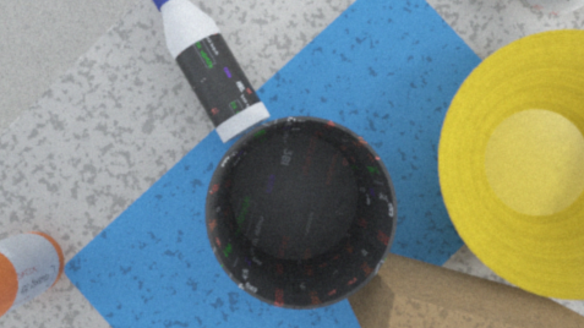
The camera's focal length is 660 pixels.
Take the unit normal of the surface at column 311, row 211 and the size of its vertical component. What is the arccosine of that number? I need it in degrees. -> 0°
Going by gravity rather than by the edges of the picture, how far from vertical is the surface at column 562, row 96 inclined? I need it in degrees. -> 39°
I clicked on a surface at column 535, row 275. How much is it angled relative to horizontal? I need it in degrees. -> 52°
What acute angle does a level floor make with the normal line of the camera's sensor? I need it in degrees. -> 89°
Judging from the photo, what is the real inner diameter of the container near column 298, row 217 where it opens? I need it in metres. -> 0.124 metres
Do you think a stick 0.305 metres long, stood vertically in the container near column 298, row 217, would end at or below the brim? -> No
